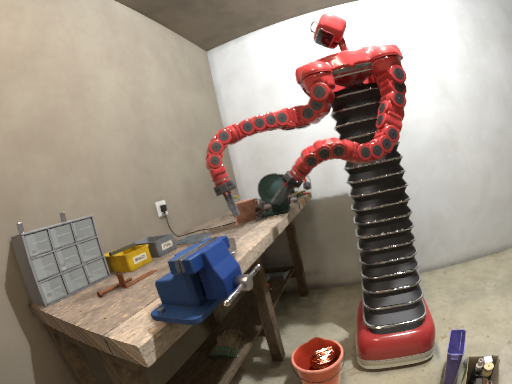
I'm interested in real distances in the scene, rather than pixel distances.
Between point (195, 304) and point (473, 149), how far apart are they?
2.331 metres

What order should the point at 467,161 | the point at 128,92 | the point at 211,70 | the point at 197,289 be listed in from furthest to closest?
the point at 211,70 → the point at 467,161 → the point at 128,92 → the point at 197,289

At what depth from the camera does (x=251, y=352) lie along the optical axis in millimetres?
1542

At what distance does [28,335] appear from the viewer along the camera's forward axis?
55.7cm

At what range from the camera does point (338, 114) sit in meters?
1.243

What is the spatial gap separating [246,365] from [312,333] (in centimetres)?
51.3

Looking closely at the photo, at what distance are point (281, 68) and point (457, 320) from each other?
2371 millimetres

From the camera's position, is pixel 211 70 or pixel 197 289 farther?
pixel 211 70

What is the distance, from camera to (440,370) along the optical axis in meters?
0.859

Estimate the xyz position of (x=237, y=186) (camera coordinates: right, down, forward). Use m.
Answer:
(-0.172, -0.051, 2.400)

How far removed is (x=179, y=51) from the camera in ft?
6.084

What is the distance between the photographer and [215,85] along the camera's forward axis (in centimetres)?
233.6

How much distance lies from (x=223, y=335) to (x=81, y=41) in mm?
1788

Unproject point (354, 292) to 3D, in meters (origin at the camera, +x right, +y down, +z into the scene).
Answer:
(0.845, 0.863, 2.003)

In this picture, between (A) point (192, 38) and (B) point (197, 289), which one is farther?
(A) point (192, 38)

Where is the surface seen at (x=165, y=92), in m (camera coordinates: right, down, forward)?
(-0.622, -0.684, 1.621)

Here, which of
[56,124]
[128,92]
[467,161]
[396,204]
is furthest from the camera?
[467,161]

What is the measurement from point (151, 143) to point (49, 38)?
84.8 cm

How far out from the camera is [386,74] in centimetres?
96.4

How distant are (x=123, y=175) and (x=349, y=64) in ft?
3.945

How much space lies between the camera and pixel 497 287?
3.967 feet

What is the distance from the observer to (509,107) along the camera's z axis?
1.410m
